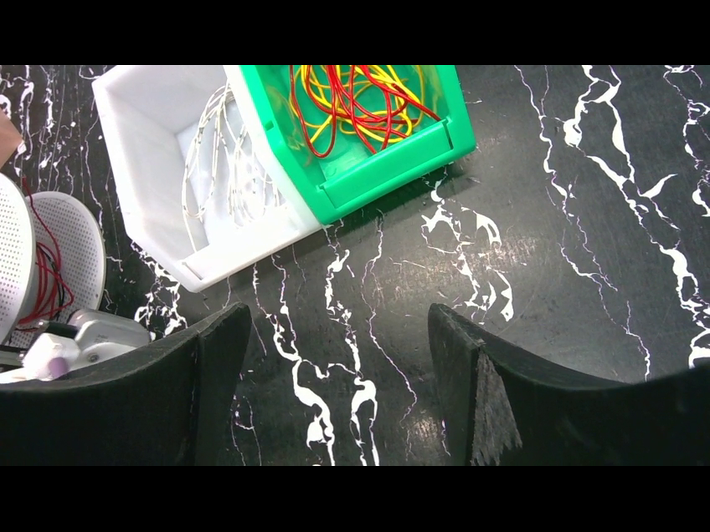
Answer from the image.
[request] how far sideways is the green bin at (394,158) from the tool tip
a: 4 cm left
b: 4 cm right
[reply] b
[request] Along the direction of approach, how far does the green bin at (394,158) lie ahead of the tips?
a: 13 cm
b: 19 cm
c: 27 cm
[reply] a
